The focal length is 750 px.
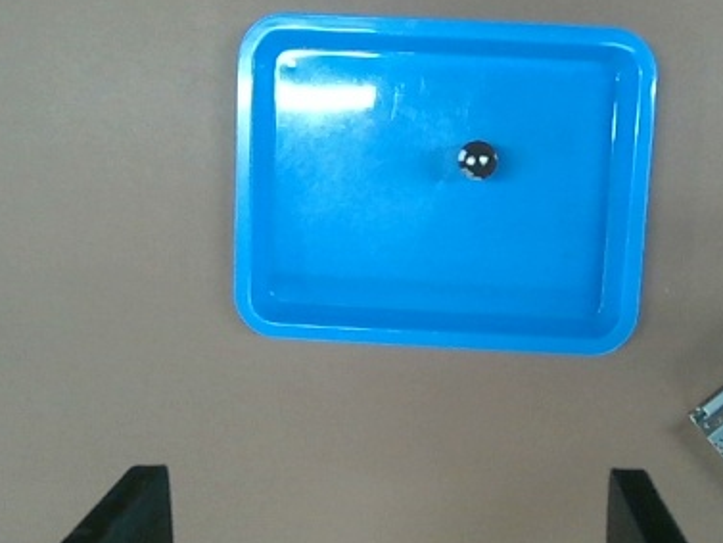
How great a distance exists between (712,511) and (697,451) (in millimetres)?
58

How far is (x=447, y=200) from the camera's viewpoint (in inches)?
24.64

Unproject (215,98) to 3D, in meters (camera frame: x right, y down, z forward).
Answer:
(-0.122, -0.146, 0.635)

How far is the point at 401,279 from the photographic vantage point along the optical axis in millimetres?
642

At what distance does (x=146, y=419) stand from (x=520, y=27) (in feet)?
1.537

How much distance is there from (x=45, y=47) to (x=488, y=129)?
1.248ft

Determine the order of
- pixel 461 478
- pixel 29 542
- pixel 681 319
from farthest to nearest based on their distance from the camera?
pixel 29 542 > pixel 461 478 > pixel 681 319

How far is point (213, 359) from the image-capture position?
67.6cm

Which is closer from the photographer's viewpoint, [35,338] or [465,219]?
[465,219]

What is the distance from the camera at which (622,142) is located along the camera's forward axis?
59.0 cm

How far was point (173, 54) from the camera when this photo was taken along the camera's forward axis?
632 millimetres

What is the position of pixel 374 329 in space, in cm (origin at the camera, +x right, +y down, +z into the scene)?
(1.3, 4.8, 63.0)

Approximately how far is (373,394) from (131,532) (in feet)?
1.745

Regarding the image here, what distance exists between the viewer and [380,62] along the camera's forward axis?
61.2cm

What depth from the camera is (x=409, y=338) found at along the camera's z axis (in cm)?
62.6

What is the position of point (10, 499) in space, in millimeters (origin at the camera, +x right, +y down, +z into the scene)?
(-318, 207, 722)

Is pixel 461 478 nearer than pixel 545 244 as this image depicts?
No

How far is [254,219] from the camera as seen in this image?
2.071ft

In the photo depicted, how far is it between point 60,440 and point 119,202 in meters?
0.225

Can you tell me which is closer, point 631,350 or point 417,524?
point 631,350

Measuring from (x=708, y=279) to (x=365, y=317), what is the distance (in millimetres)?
296

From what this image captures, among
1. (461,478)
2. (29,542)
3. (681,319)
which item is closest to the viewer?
(681,319)

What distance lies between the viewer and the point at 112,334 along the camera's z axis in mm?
683
